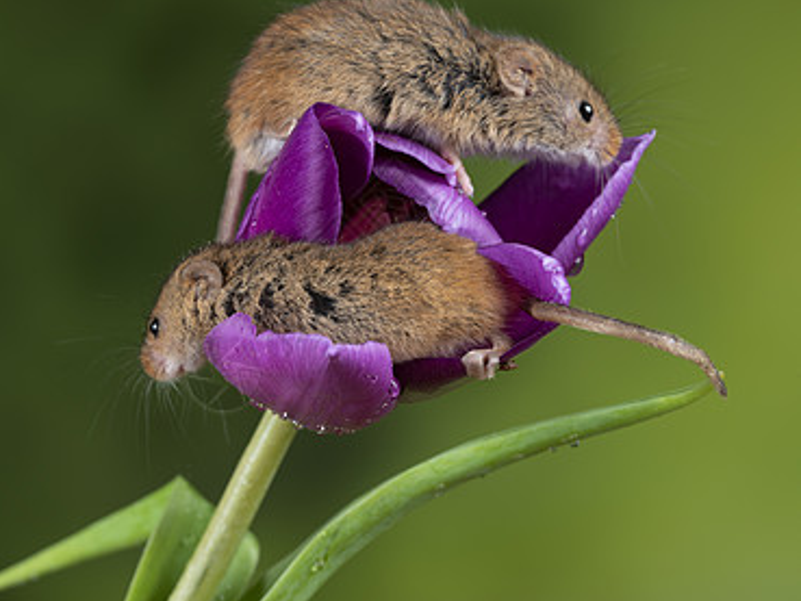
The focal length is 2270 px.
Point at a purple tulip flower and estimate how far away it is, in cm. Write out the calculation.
Pixel: (370, 200)
Endpoints: (209, 352), (652, 135)
Apparent size = sqrt((652 - 209)**2 + (352 - 135)**2) = 493 px
Actual size ~ 7.5 cm
Distance = focal length * actual size / apparent size = 2270 * 7.5 / 493 = 34.5 cm
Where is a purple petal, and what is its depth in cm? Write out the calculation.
Pixel: (304, 376)
Endpoints: (205, 346), (396, 402)
Apparent size = sqrt((396 - 205)**2 + (402 - 346)**2) = 199 px
Actual size ~ 2.8 cm
Distance = focal length * actual size / apparent size = 2270 * 2.8 / 199 = 31.9 cm
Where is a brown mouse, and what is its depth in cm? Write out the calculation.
Pixel: (367, 302)
Endpoints: (163, 293), (706, 354)
Apparent size = sqrt((706 - 163)**2 + (354 - 293)**2) = 546 px
Actual size ~ 7.8 cm
Distance = focal length * actual size / apparent size = 2270 * 7.8 / 546 = 32.4 cm
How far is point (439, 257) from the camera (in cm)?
32.6
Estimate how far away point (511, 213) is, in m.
0.376
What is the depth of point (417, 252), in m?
0.327
